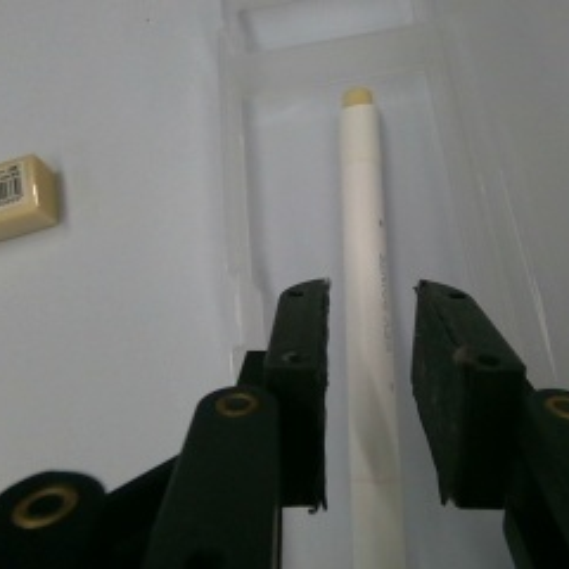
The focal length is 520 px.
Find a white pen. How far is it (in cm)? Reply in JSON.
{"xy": [368, 273], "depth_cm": 15.5}
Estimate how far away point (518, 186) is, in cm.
16.2
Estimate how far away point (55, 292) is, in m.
0.170
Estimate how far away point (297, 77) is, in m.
0.185
